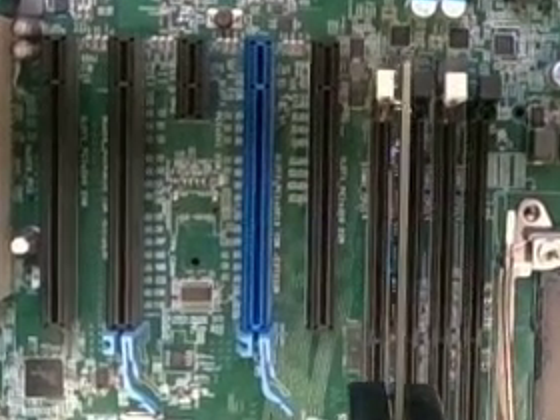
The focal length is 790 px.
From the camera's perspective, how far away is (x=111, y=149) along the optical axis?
0.245 metres

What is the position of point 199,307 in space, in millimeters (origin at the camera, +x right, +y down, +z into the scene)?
(-25, 31, 254)

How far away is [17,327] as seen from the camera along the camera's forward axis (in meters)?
0.255

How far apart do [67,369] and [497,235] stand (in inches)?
5.64

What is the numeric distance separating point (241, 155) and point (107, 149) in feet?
0.136

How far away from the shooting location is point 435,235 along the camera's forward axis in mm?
248

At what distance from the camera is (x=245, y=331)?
243 millimetres

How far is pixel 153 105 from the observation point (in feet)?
0.815

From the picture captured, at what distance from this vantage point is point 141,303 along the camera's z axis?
251mm

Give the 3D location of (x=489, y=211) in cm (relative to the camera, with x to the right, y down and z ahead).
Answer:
(6.7, 0.0, 24.9)

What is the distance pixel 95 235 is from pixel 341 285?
79 millimetres

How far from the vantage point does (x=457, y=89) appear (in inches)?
8.95

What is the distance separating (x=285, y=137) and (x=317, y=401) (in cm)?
8.5

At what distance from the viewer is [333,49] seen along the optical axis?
235 millimetres
